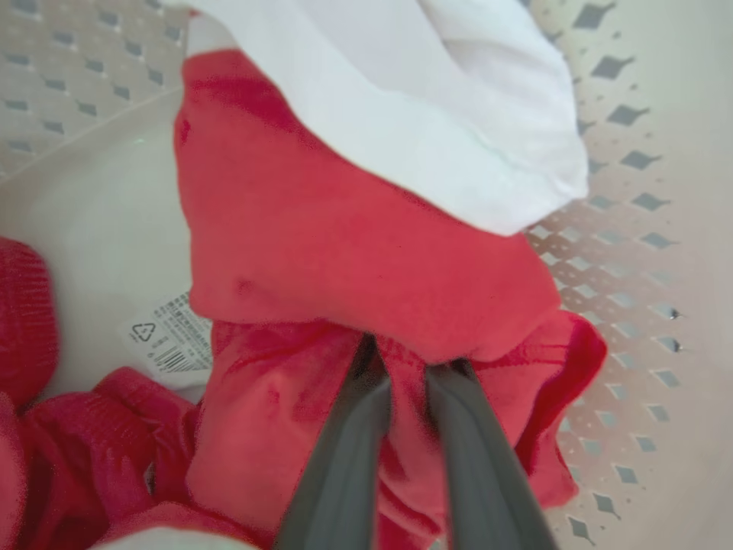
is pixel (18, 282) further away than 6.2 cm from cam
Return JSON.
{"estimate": true}

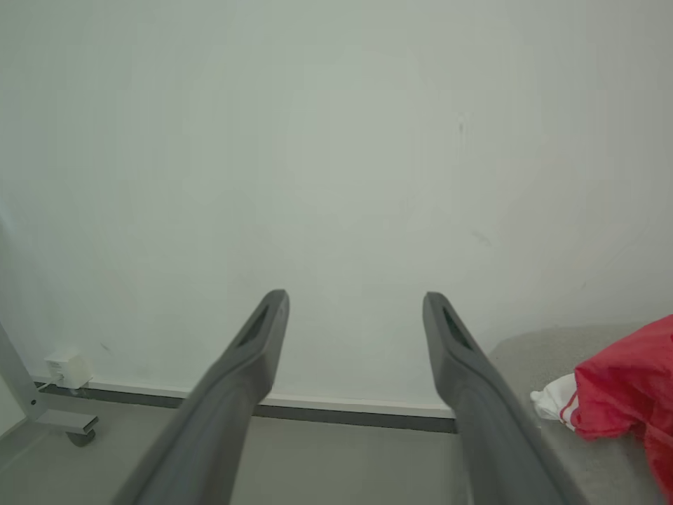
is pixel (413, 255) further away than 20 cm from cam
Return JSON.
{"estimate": true}

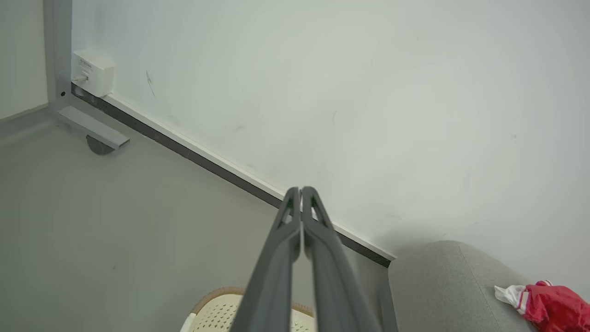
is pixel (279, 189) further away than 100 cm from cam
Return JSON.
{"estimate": false}

